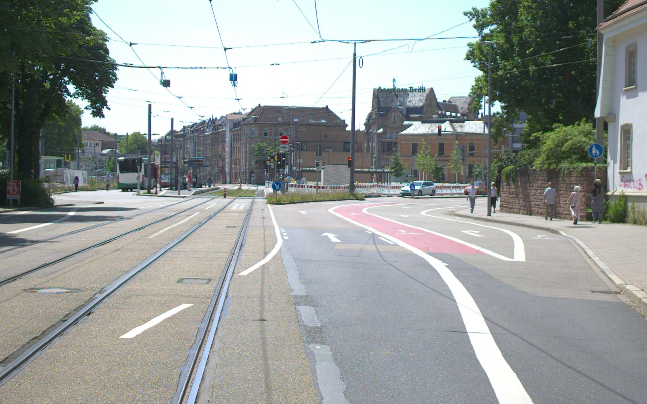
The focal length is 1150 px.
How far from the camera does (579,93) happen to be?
5955 cm

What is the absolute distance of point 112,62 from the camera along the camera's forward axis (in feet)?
189

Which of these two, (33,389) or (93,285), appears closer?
(33,389)

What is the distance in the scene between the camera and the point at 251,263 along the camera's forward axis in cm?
2005

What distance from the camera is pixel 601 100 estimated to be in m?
58.6

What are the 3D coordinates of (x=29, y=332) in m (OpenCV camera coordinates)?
(-2.74, 1.25, 10.82)

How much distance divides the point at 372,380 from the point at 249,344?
182cm

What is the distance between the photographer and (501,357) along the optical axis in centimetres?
1084

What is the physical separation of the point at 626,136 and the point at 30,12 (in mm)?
24049

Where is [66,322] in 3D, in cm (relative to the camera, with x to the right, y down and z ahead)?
(-257, 125, 1164)

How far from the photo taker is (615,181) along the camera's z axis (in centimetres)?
4798

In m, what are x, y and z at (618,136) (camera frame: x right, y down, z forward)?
(12.30, -2.53, 47.75)

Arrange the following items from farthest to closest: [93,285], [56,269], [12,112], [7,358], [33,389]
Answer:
[12,112]
[56,269]
[93,285]
[7,358]
[33,389]

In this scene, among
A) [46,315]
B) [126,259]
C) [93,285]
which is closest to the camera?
[46,315]

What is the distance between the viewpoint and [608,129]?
165ft

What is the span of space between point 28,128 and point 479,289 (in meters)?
44.4

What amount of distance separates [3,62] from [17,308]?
3765 centimetres

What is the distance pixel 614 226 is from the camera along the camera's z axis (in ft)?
136

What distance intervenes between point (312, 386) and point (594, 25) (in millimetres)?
53041

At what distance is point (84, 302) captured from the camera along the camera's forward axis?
1342cm

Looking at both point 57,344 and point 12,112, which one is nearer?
point 57,344

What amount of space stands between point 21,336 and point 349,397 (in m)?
3.84

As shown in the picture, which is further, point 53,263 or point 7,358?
point 53,263
